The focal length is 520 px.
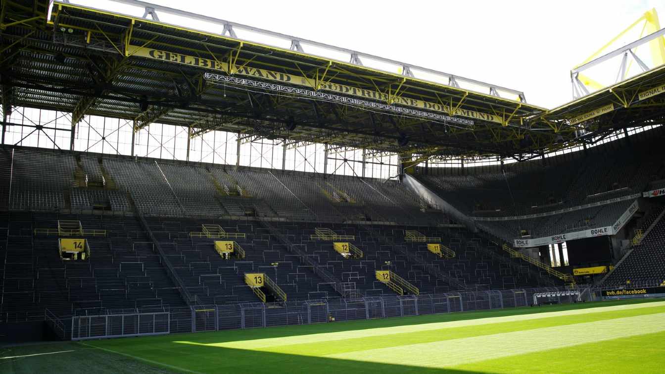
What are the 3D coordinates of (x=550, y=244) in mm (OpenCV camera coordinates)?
(21770, 5782, 52094)

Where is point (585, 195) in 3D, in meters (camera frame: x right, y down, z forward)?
(25.53, 0.90, 52.72)

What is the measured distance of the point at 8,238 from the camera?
33281 millimetres

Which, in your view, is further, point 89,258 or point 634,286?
point 634,286

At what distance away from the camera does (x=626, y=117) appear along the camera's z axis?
45.9 metres

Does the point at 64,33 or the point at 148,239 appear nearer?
the point at 64,33

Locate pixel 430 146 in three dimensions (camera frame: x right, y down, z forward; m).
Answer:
(9.80, -4.00, 52.03)

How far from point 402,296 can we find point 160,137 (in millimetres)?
29992

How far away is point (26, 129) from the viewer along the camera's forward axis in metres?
45.6

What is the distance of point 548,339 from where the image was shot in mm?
14781

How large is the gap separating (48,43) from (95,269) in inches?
531

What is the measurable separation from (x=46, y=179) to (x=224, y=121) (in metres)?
15.1

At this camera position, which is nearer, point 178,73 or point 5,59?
point 5,59

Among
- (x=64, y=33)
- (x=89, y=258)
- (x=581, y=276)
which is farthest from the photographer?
(x=581, y=276)

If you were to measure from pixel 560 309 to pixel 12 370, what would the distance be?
28057mm

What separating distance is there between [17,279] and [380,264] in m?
25.8

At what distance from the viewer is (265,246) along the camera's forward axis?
4119cm

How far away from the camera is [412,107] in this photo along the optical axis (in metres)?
39.4

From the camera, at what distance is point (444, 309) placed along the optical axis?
3481cm

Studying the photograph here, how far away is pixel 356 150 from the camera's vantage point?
203 feet

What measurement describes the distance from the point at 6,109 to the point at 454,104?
36.6 meters

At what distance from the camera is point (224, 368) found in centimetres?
1304

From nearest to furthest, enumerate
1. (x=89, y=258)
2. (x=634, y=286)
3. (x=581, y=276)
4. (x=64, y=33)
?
(x=64, y=33) → (x=89, y=258) → (x=634, y=286) → (x=581, y=276)
